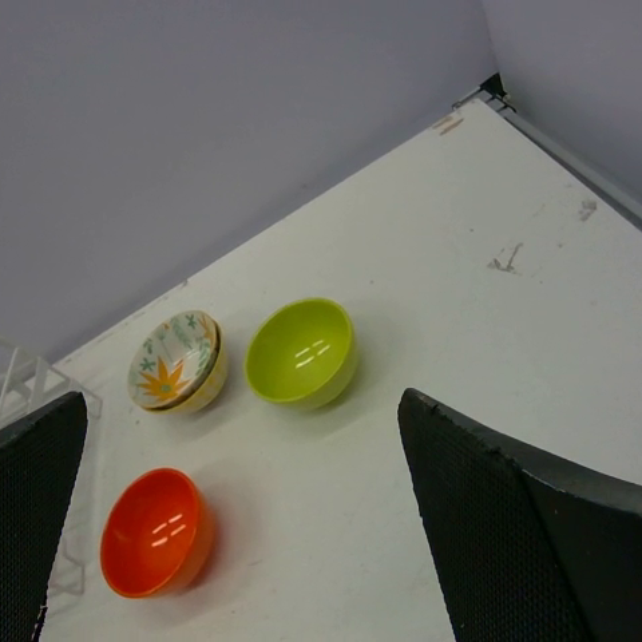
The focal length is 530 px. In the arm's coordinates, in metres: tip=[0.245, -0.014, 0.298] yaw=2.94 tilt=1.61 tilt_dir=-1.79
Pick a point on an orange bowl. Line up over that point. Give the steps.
Orange bowl: at (155, 531)
Where the gripper would land: (501, 615)
Offset right in the image ~ -0.272 m
Offset up in the image ~ 0.101 m
Image right, in the arm's axes = (cos(yaw), sin(yaw)) = (cos(2.94), sin(2.94)) = (-0.980, 0.200)
Image up, in the arm's axes = (-sin(yaw), cos(yaw)) = (-0.200, -0.980)
Move = offset right * image right + offset up * image up = -0.272 * (-0.980, 0.200) + 0.101 * (-0.200, -0.980) = (0.246, -0.153) m
Goal = tip + move = (0.245, -0.014) + (0.246, -0.153) = (0.491, -0.167) m
Distance to move = sqrt(0.246**2 + (-0.153)**2) = 0.290 m
Already lined up (within 0.02 m)? 0.290 >= 0.02, so no
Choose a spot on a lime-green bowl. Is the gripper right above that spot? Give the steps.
Lime-green bowl: at (302, 352)
Where the gripper would land: (501, 615)
Offset right in the image ~ -0.107 m
Offset up in the image ~ 0.244 m
Image right, in the arm's axes = (cos(yaw), sin(yaw)) = (cos(2.94), sin(2.94)) = (-0.980, 0.200)
Image up, in the arm's axes = (-sin(yaw), cos(yaw)) = (-0.200, -0.980)
Move = offset right * image right + offset up * image up = -0.107 * (-0.980, 0.200) + 0.244 * (-0.200, -0.980) = (0.056, -0.261) m
Goal = tip + move = (0.245, -0.014) + (0.056, -0.261) = (0.301, -0.275) m
Distance to move = sqrt(0.056**2 + (-0.261)**2) = 0.267 m
Lined up (within 0.02 m)? 0.267 >= 0.02, so no
